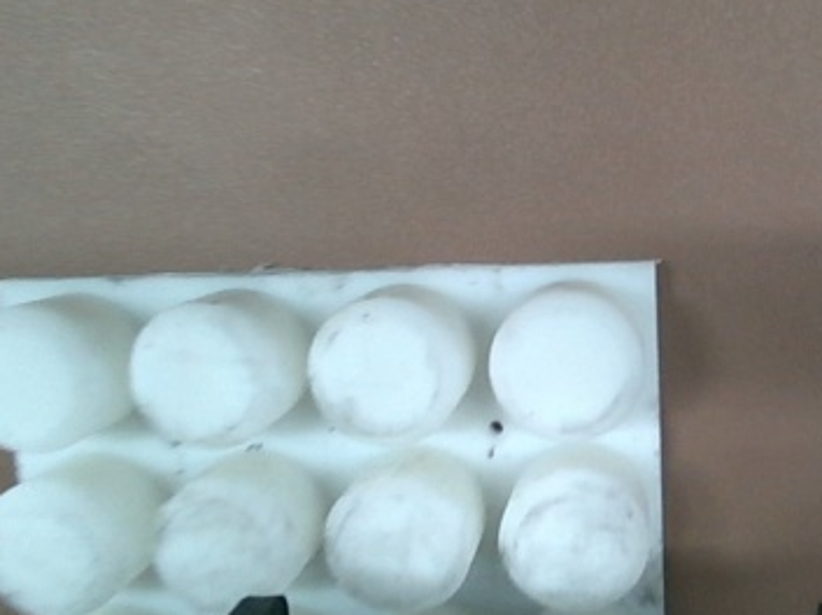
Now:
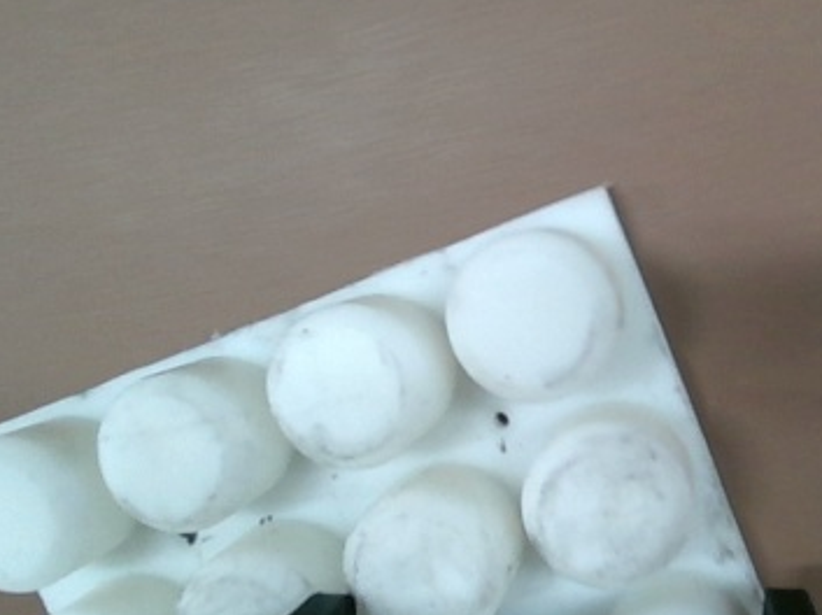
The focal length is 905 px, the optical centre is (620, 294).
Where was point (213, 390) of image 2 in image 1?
moved
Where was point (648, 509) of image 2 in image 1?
moved
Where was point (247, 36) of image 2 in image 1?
out of view
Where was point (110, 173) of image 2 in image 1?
out of view
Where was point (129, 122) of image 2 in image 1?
out of view
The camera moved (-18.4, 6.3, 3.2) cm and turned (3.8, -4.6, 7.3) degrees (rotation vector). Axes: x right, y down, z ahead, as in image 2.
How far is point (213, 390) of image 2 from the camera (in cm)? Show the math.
Match in image 1: it moved, so can't triangulate
Estimated depth ≈ 15.5 cm
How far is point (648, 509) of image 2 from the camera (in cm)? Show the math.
Match in image 1: it moved, so can't triangulate
Estimated depth ≈ 14.7 cm
